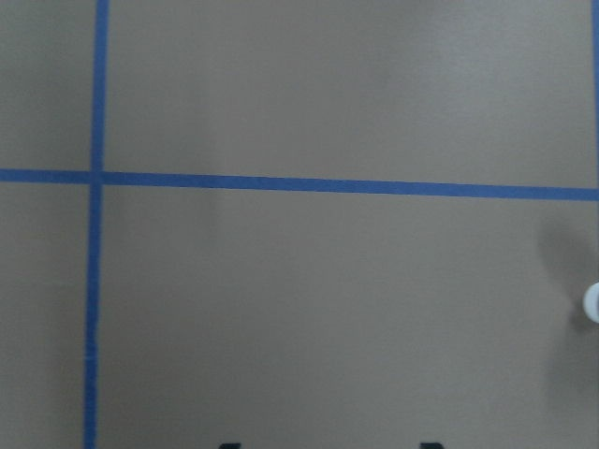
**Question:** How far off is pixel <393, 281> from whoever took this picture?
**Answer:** 34.2 cm

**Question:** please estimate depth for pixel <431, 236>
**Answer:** 34.4 cm

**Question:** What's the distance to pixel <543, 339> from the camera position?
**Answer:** 34.4 cm

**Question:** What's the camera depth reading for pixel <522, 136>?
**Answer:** 34.8 cm

